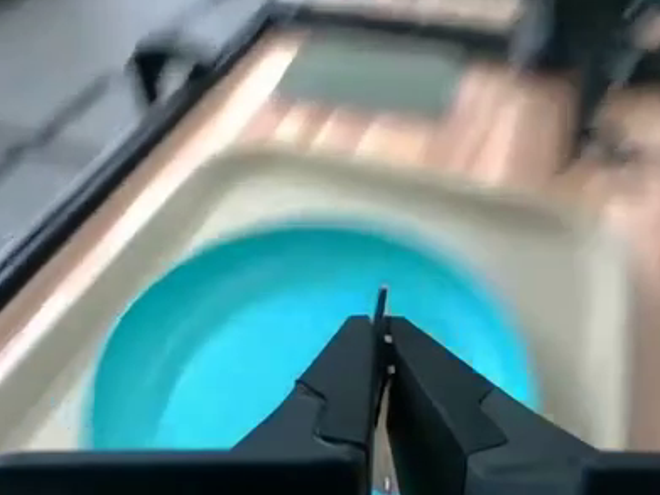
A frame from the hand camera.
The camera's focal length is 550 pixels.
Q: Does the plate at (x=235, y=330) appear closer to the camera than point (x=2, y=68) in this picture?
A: Yep
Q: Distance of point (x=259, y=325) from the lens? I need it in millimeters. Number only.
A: 368
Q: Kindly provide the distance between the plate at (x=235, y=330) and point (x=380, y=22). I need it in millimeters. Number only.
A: 462
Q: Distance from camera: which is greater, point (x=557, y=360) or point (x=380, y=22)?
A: point (x=380, y=22)
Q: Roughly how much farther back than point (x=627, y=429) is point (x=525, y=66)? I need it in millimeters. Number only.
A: 278
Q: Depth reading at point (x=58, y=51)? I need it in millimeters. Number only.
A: 2566
